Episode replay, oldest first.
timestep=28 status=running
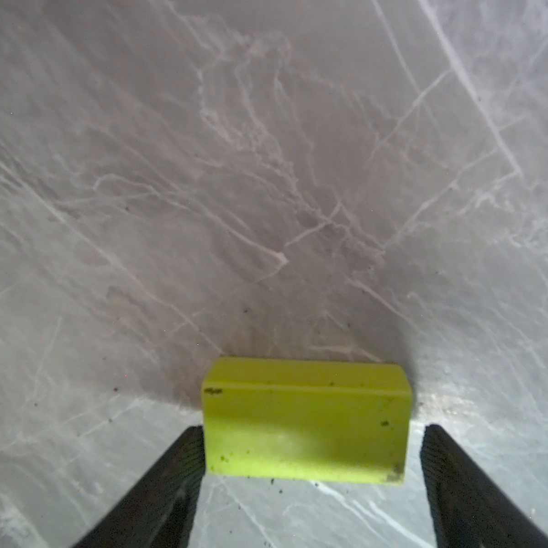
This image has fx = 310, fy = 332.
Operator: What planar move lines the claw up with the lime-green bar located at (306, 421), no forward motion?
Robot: left: 0.2 centimeters, up: 1.2 centimeters
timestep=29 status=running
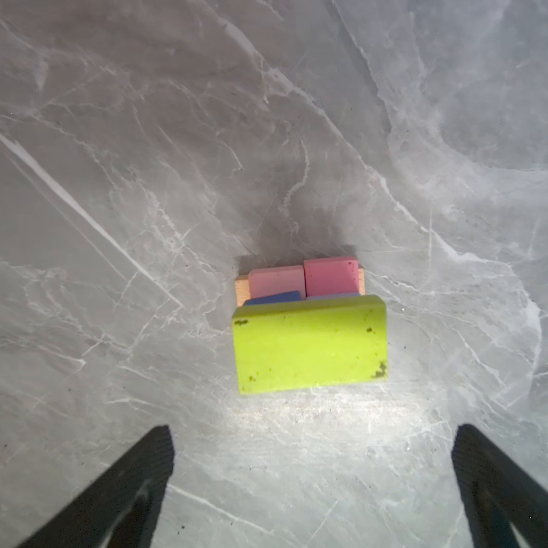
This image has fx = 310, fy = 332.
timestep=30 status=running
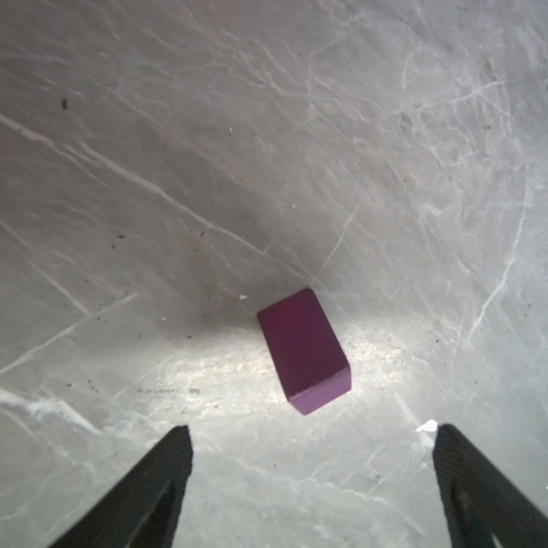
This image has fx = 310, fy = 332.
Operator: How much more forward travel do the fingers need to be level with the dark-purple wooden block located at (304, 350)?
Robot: 4.5 centimeters
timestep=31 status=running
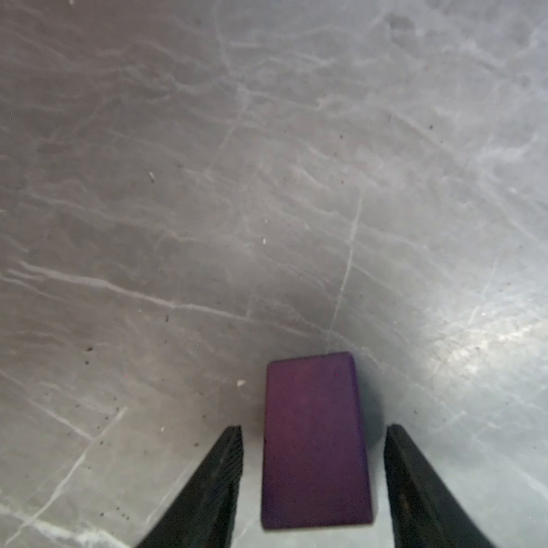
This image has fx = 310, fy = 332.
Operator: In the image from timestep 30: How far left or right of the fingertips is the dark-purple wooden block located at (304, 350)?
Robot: left: 0.3 centimeters
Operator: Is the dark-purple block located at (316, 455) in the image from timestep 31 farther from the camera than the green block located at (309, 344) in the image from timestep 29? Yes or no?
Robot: no
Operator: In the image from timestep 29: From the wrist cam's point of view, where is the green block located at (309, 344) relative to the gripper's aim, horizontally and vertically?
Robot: left: 0.1 centimeters, up: 0.9 centimeters
